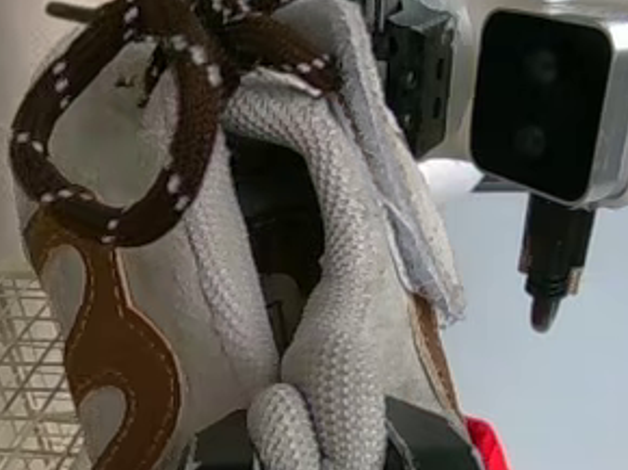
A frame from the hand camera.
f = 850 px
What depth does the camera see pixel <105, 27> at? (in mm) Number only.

111

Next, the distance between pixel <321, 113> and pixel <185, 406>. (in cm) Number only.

3.9

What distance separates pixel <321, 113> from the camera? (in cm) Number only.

10.6

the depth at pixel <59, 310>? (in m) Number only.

0.118

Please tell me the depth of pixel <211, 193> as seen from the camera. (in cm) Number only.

10.1

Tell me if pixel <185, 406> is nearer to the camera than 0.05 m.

No

